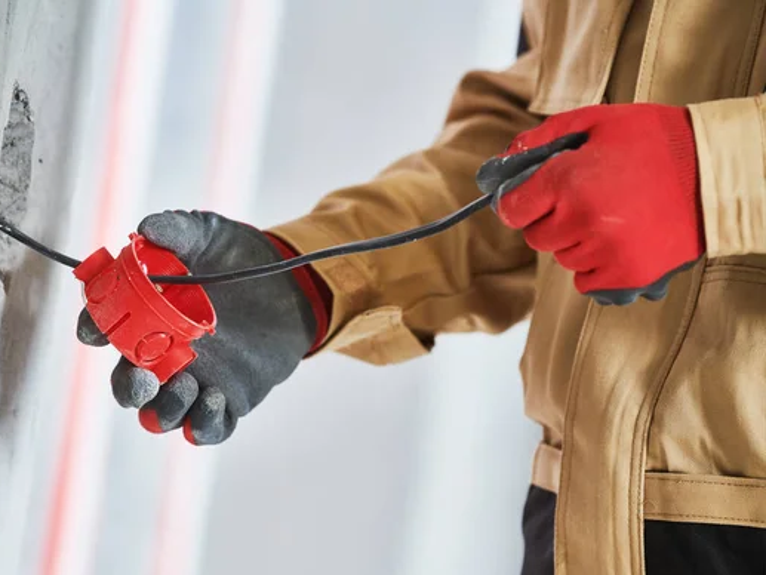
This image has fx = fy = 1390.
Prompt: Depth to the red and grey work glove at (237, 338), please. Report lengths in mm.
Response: 1074

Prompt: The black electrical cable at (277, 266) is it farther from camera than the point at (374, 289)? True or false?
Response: false

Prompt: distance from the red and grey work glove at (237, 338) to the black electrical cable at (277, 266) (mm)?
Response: 120

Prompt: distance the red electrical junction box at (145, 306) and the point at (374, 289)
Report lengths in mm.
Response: 349

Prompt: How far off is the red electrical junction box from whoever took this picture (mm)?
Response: 931

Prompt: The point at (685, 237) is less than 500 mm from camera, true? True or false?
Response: false

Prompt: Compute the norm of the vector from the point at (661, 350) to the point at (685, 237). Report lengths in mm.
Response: 150

